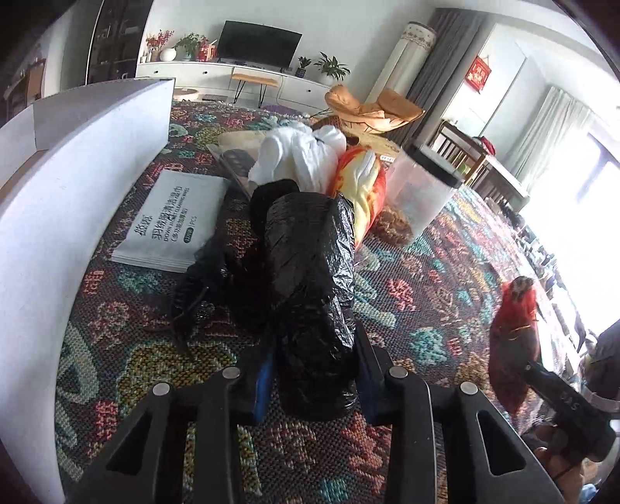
### how far away is the bag roll at (310, 279) from the camera in this shot
I need it in m. Leave out the unit.
0.103

### Of the two, the tissue pack at (171, 221) and the jar at (422, 202), which one is farther back?
jar

### By what amount is the spot at pixel (303, 78) deeper than the spot at pixel (273, 411) (m)? Leave out the unit.
1.944

### camera to the spot at pixel (219, 396) distance pls
I need it in m. Leave out the unit.
0.061

### how much behind the spot at pixel (203, 80) is the spot at pixel (508, 184)
I need it in m. Leave out the unit.
0.482

### What's the distance from my viewpoint to the spot at pixel (374, 468) (m)? Leave out the unit.
0.120

